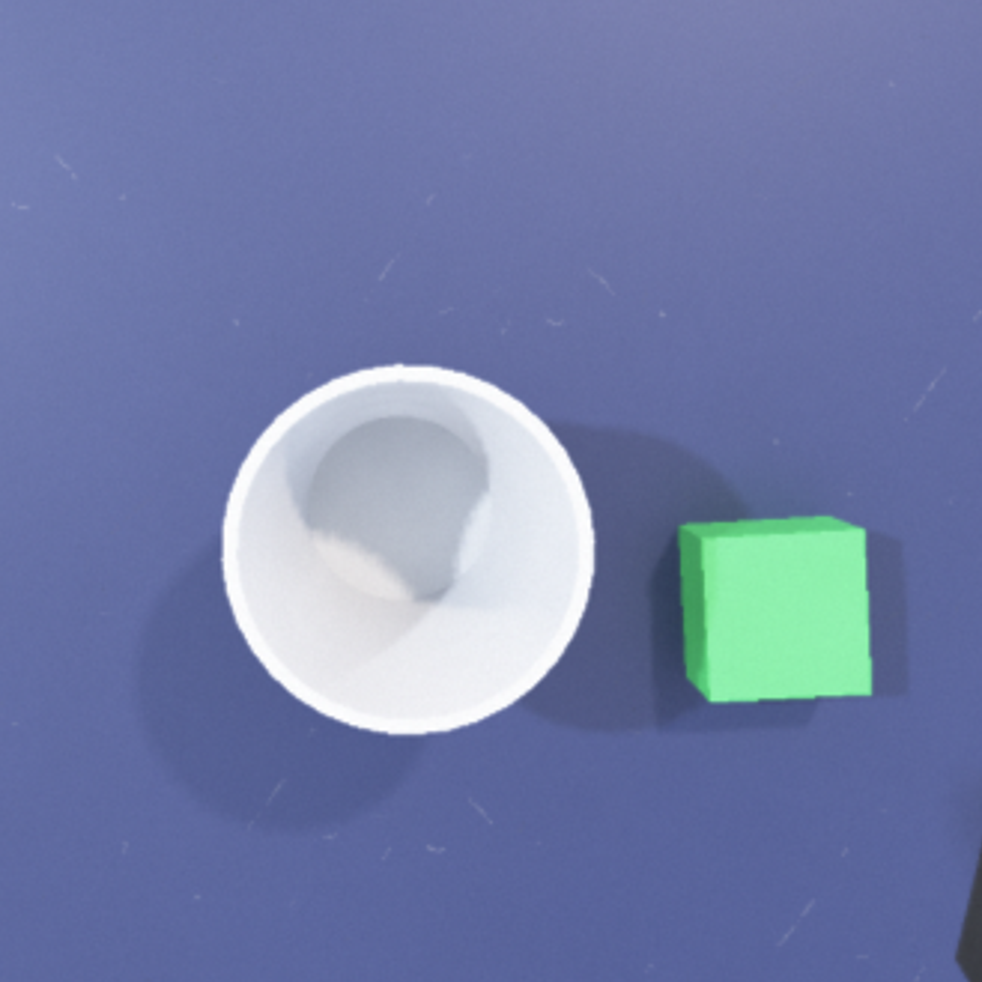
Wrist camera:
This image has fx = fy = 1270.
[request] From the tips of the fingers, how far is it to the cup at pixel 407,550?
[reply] Approx. 25.3 centimeters
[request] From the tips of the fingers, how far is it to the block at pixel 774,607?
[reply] Approx. 25.3 centimeters
